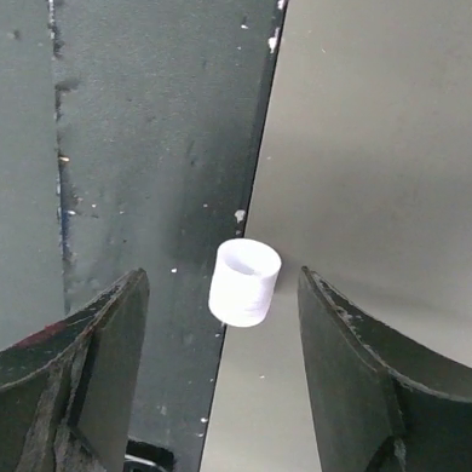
1. Check the distance from my fingertips to the small white cap. I need it in meters.
0.009 m
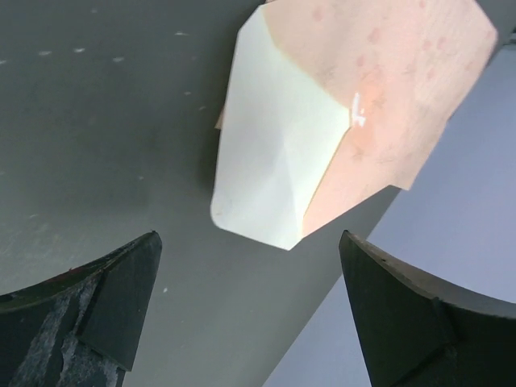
2. Check the distance from my fingertips to the peach envelope.
(A) 0.115 m (B) 0.058 m
(A)
